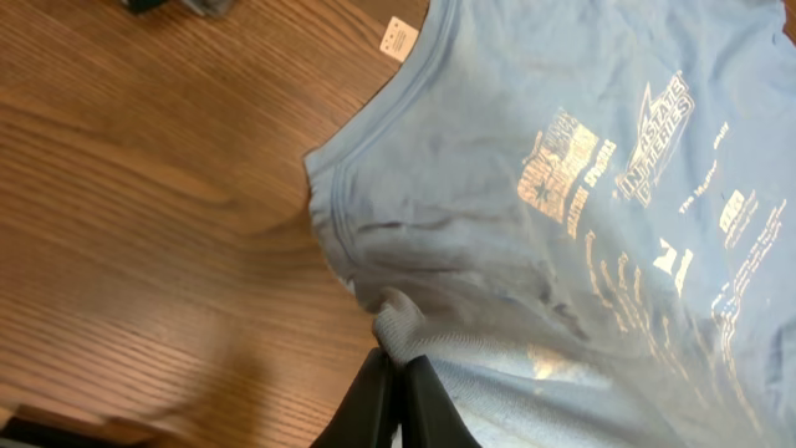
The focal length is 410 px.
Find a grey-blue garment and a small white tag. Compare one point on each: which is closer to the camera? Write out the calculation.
Grey-blue garment: pixel (554, 182), depth ≈ 34.8 cm
Small white tag: pixel (399, 39), depth ≈ 29.4 cm
Compare the depths: 29.4 < 34.8
Closer to the camera: small white tag
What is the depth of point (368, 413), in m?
0.063
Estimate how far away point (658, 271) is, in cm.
39.8
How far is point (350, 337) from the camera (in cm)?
32.9
